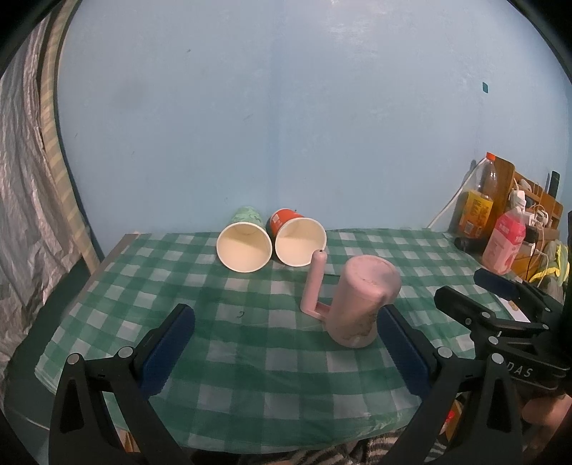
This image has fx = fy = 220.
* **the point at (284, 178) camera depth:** 43.3 cm
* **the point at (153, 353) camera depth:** 6.4 cm
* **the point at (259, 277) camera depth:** 35.3 cm
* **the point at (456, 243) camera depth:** 45.5 cm
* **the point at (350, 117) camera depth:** 37.4 cm
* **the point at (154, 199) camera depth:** 42.3 cm
